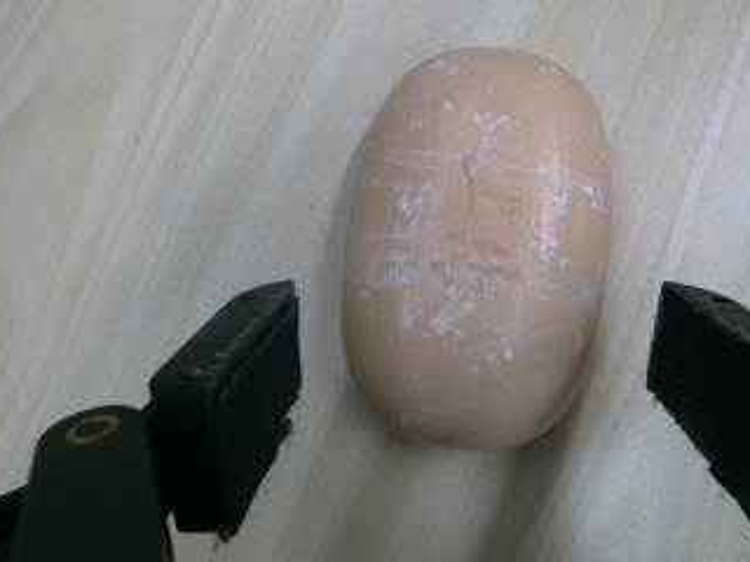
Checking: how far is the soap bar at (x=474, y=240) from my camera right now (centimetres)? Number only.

10.6

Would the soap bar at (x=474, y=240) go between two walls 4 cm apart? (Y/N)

N

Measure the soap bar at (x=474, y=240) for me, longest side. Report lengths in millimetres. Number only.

91

